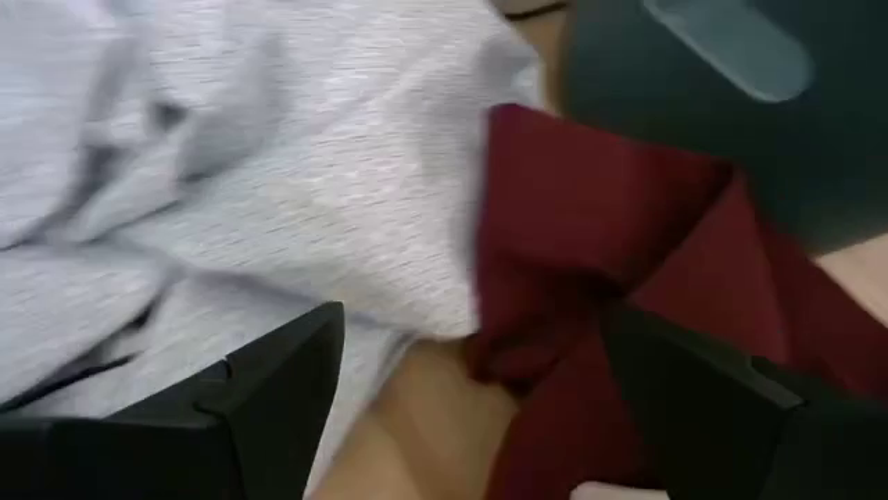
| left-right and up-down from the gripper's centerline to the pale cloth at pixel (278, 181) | left 5.8 centimeters / up 2.9 centimeters |
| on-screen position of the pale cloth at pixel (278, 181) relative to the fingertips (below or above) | above |
